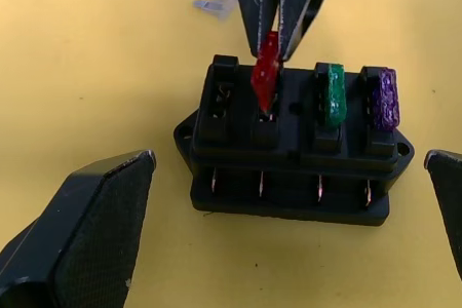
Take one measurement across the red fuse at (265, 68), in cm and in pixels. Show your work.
Real size ≈ 2.2 cm
Edge pixels: (260, 109), (270, 31)
Size in pixels = √((270 − 260)² + (109 − 31)²) = 79 px
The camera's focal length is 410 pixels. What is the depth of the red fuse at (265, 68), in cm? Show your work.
Distance = focal length × real size / size in pixels = 410 × 2.2 / 79 = 11.4 cm
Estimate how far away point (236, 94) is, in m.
0.123
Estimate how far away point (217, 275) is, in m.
0.121
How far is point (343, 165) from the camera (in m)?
0.113
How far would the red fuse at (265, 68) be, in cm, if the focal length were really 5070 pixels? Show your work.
Distance = focal length × real size / size in pixels = 5070 × 2.2 / 79 = 141.2 cm
